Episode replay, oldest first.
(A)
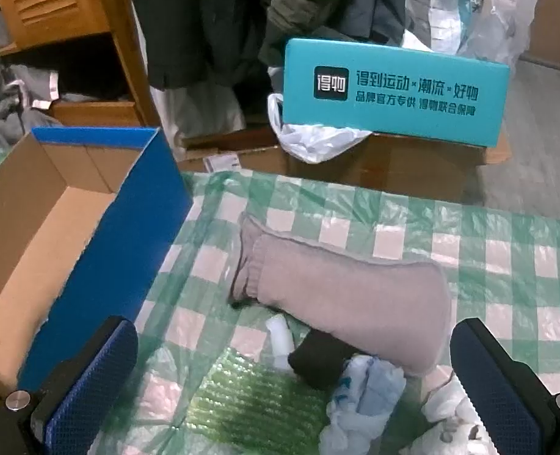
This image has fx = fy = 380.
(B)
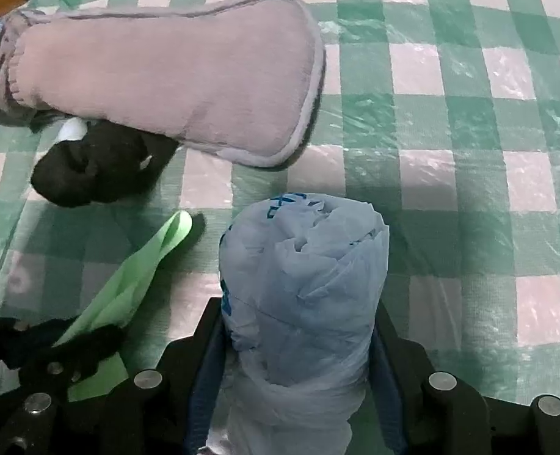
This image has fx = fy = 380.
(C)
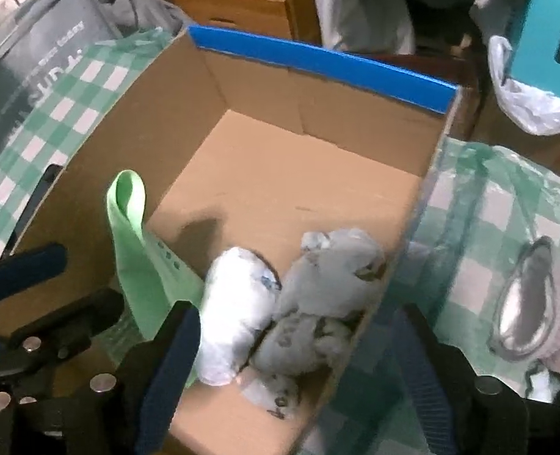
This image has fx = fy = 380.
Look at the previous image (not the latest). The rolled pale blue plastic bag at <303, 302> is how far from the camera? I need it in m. I'd estimate 0.083 metres.
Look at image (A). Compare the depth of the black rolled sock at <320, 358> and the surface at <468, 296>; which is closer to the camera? Pretty sure it's the black rolled sock at <320, 358>.
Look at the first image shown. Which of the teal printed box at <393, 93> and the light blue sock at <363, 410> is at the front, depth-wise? The light blue sock.
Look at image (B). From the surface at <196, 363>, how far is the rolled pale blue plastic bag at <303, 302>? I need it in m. The distance is about 0.030 metres.
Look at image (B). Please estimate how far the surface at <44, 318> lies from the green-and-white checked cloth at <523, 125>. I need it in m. Somewhere around 0.303 metres.
